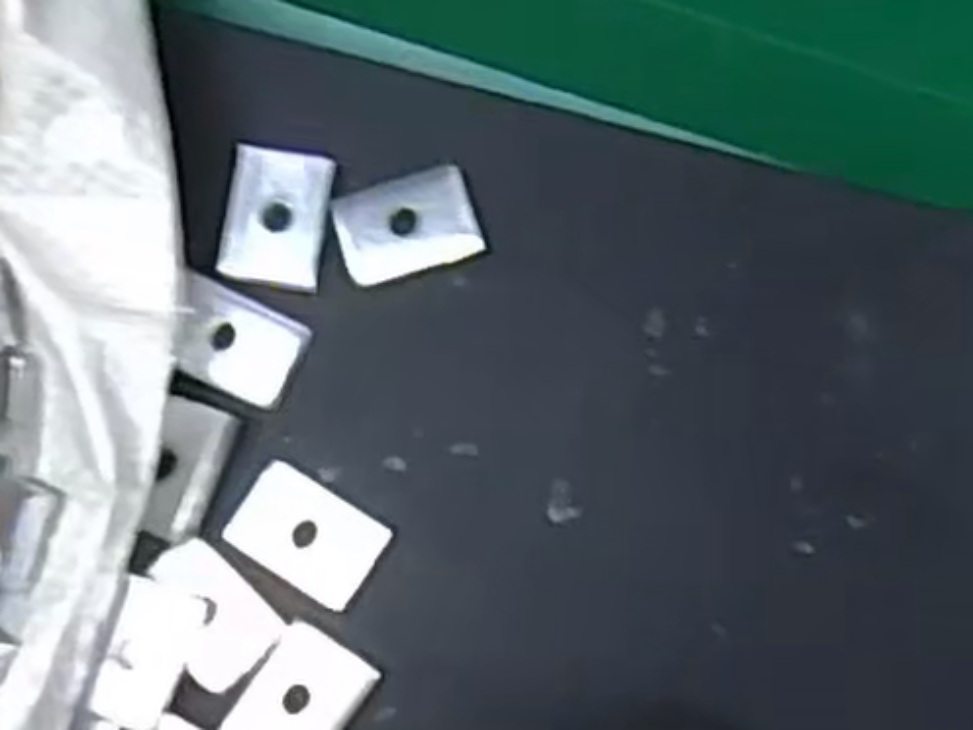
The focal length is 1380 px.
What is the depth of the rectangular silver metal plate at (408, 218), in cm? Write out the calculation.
Opposite edges: (338, 248), (473, 206)
Real size ≈ 3.0 cm
Size in pixels = √((473 - 338)² + (248 - 206)²) = 141 px
Depth = focal length · real size / size in pixels = 1380 · 3.0 / 141 = 29.4 cm
